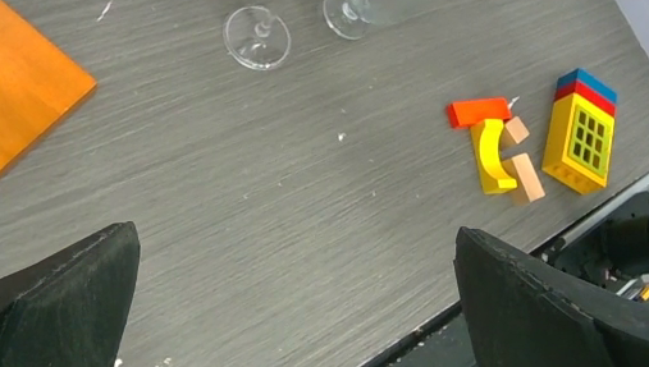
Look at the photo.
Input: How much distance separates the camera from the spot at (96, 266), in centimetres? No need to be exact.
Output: The spot at (96, 266) is at a depth of 12 centimetres.
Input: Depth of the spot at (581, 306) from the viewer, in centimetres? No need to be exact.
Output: The range from the camera to the spot at (581, 306) is 9 centimetres.
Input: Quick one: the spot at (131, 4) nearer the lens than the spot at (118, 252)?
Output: no
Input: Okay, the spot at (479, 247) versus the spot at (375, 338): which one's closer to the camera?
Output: From the camera's viewpoint, the closer of the spot at (479, 247) and the spot at (375, 338) is the spot at (479, 247).
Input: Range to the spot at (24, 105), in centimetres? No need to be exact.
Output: The spot at (24, 105) has a depth from the camera of 40 centimetres.
